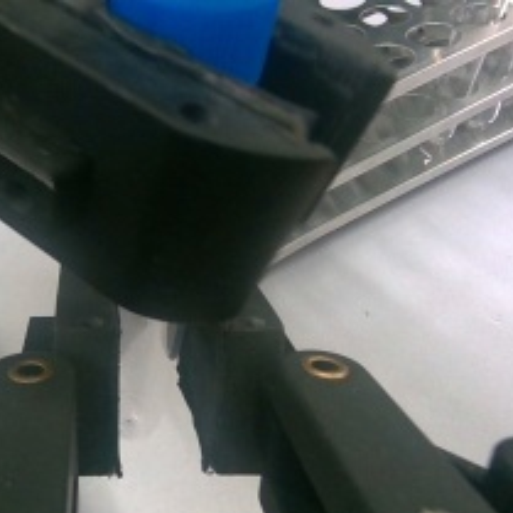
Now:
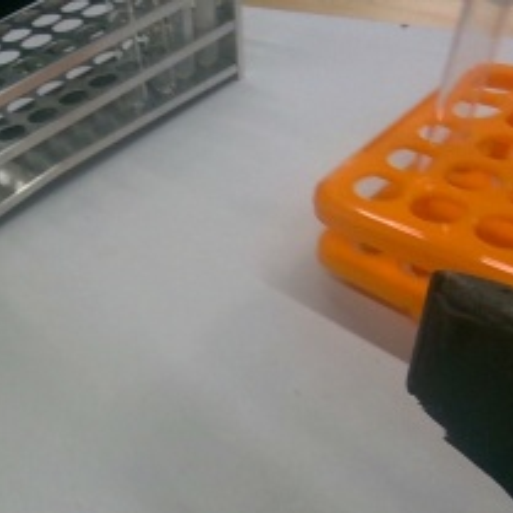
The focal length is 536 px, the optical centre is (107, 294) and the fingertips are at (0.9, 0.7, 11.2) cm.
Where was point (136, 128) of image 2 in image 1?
[432, 181]
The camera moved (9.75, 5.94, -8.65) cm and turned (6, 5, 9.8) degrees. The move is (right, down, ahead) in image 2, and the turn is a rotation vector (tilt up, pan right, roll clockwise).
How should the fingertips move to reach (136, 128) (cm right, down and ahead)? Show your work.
Match in image 1: (432, 181)
Lens distortion: small
Corrected for the turn = (432, 181) rotated by (-6, -5, -9.8) degrees = (348, 196)
Shift in x = 348 − 136 = 212 px
Pixels from centre = 348 − 107 = 241 px
Depth = (focal length × move right − pixels from centre × move ahead) ÷ shift = (536 × 9.75 − 241 × (-8.65)) ÷ 212 = (5226 − (-2084.65)) ÷ 212 = 7310.65 ÷ 212 = 34.5 cm
Right of the camera = (x − centre x) × depth ÷ focal length = (136 − 107) × 34.5 ÷ 536 = 1.9 cm
Down from the camera = (y − centre y) × depth ÷ focal length = (128 − 294) × 34.5 ÷ 536 = -10.7 cm
From the fingertips = (right, down, depth) − fingertips = (1.9, -10.7, 34.5) − (0.9, 0.7, 11.2) = (1.0, -11.4, 23.3) cm
Between the fingers? no
